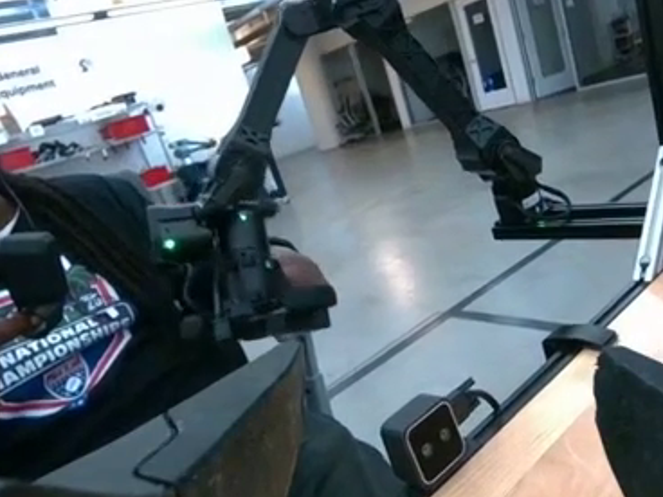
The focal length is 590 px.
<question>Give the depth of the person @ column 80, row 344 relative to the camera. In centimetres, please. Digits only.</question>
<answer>81.5</answer>
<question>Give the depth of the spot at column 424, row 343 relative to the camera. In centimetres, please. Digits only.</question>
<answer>250.0</answer>
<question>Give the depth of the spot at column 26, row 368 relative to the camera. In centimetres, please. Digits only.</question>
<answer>77.9</answer>
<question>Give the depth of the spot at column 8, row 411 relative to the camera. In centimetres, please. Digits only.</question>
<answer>75.8</answer>
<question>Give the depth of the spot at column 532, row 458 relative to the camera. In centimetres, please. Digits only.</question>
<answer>36.7</answer>
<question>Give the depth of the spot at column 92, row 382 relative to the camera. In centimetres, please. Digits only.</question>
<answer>80.6</answer>
